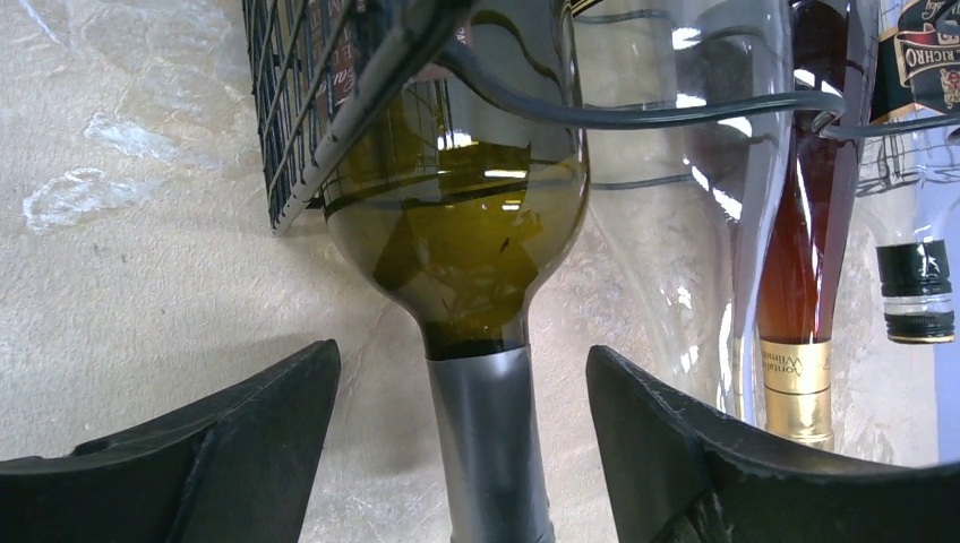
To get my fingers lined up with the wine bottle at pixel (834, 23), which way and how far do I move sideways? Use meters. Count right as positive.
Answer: 0.150
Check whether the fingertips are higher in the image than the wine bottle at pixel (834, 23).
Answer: No
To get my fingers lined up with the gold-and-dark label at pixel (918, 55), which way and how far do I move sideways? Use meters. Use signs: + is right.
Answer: 0.221
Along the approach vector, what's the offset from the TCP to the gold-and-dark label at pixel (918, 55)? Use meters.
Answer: 0.159
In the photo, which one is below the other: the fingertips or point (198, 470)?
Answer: Point (198, 470)
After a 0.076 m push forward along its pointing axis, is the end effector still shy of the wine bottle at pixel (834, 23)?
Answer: Yes
